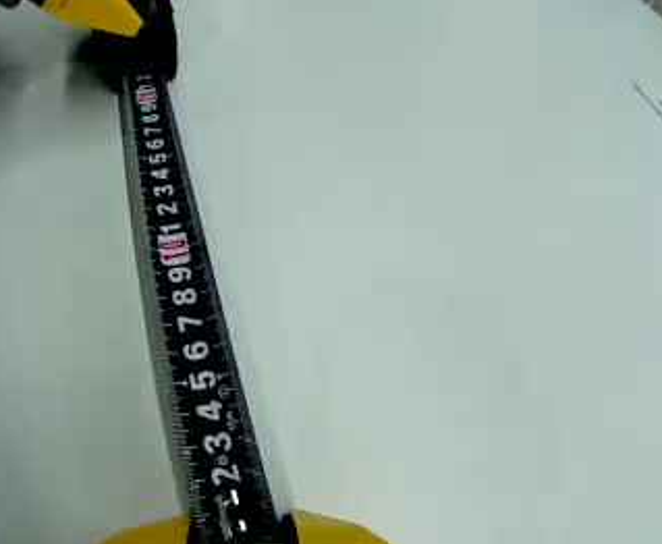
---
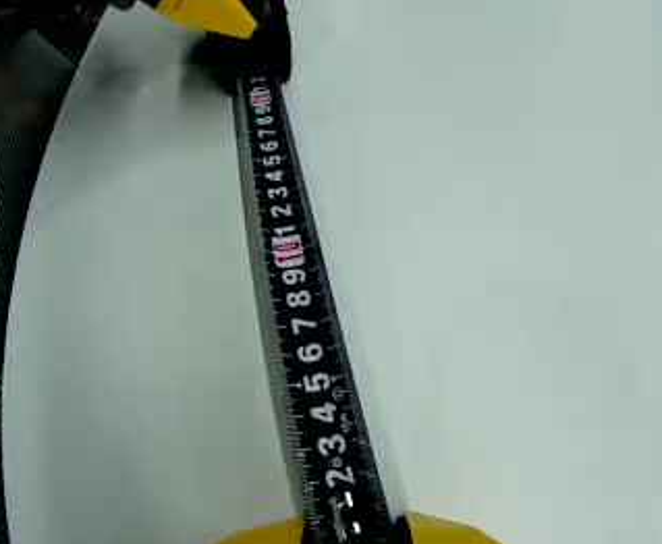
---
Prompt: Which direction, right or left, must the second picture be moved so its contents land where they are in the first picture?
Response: left

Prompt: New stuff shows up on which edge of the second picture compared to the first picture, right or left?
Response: left

